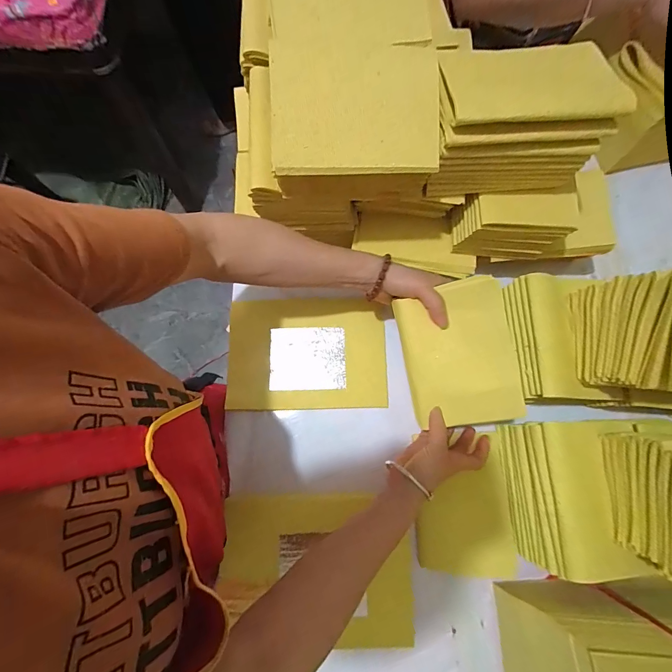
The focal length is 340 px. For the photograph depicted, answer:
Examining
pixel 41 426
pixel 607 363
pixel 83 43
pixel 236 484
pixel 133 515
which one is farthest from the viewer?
pixel 83 43

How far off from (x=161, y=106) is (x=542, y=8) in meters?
1.75

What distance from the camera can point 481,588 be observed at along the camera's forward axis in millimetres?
431

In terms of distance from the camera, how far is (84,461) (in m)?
0.18

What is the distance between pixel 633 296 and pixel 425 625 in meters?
0.46

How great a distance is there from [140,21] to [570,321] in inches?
69.79

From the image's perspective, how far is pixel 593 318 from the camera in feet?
1.28

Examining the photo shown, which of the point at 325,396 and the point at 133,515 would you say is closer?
the point at 133,515

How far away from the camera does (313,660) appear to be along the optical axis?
0.891 ft

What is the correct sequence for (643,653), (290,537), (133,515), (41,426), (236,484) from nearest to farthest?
(41,426)
(133,515)
(643,653)
(290,537)
(236,484)

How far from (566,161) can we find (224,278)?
37.3cm

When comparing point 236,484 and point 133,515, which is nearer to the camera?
point 133,515

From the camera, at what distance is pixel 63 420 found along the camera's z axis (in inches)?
6.90

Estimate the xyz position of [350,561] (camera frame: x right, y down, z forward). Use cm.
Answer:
(1.4, 21.8, 32.5)

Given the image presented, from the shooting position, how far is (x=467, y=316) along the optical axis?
392 mm

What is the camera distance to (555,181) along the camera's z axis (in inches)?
14.83

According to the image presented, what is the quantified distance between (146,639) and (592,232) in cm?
59.5

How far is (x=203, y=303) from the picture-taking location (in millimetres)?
1431

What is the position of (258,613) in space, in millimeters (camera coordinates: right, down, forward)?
(-68, 245, 296)

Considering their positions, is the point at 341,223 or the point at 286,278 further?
the point at 341,223

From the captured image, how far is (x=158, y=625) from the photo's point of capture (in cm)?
19.8

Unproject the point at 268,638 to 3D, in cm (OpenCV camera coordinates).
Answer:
(-5.5, 24.9, 27.7)

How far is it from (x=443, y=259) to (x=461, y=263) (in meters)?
0.03
